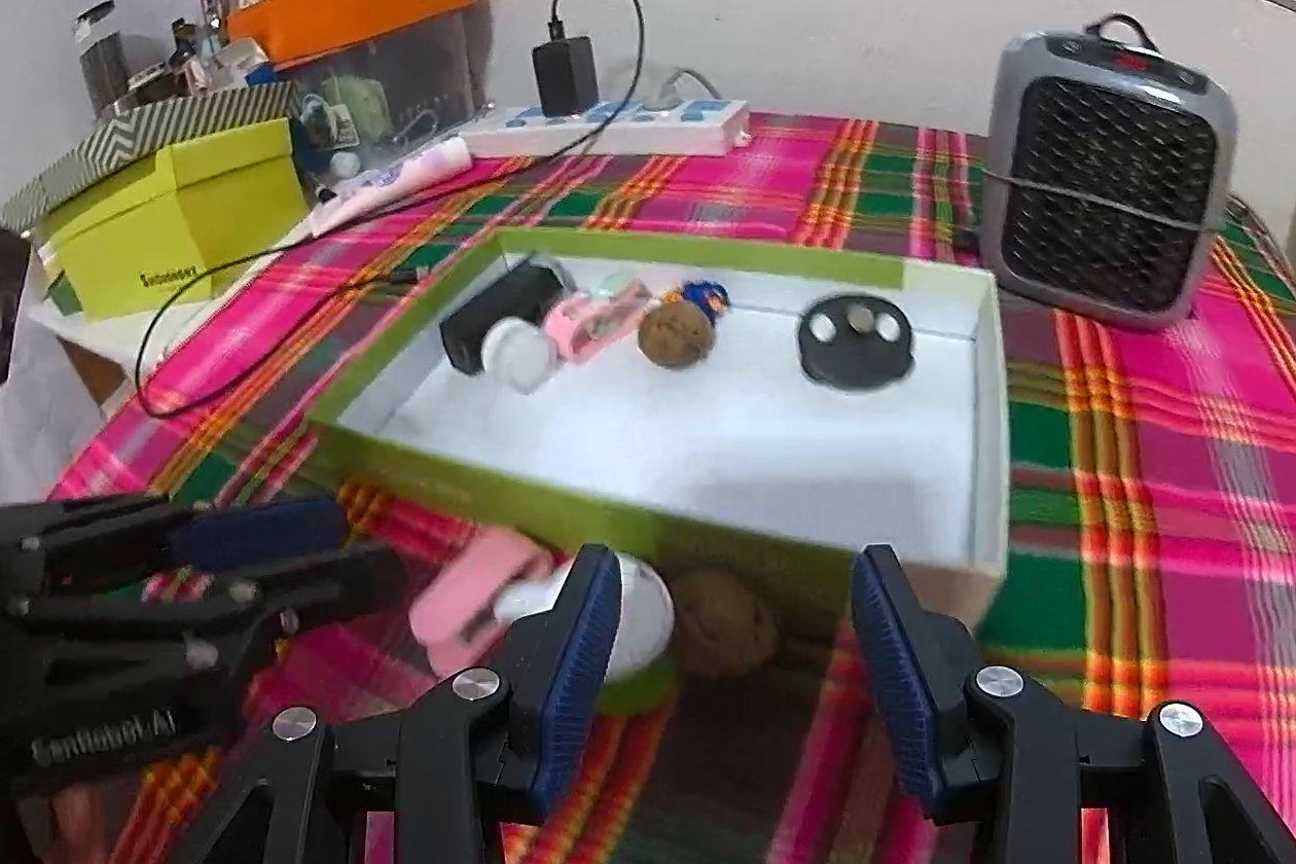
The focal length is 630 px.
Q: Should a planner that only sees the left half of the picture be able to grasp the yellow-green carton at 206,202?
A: yes
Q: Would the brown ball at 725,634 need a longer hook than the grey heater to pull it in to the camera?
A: no
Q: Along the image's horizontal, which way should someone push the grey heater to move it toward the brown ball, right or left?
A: left
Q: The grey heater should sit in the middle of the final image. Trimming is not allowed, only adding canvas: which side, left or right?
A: right
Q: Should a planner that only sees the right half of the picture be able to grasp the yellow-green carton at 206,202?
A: no
